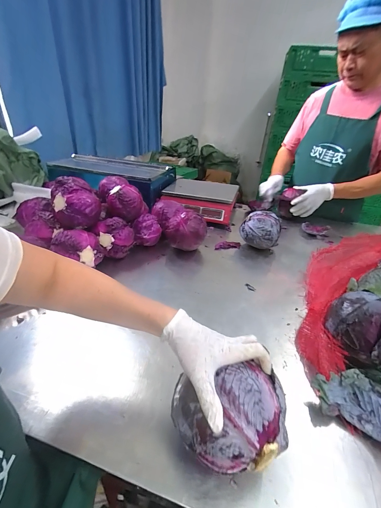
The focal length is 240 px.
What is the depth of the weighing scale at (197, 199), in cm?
99.6
